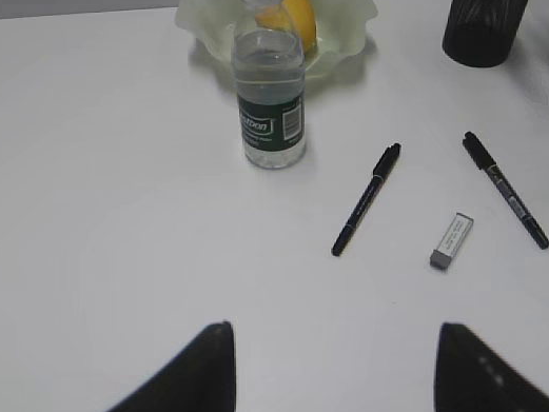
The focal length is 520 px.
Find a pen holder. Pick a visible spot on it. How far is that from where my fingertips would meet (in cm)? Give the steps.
Where the fingertips would meet: at (332, 357), depth ~ 12.0 cm
Pen holder: at (485, 16), depth ~ 54.7 cm
Forward = object depth - fingertip depth = 54.7 - 12.0 = 42.7 cm
Right of the fingertips ~ 16.8 cm
Down from the fingertips ~ -24.6 cm
Distance = sqrt(forward**2 + right**2 + down**2) = sqrt(42.7**2 + 16.8**2 + (-24.6)**2) = 52.1 cm
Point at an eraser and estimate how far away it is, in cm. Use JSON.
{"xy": [443, 255], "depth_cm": 41.7}
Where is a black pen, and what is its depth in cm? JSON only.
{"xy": [481, 155], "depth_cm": 49.2}
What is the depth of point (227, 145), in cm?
49.8
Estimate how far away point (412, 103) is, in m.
0.547
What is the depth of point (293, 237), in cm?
43.4
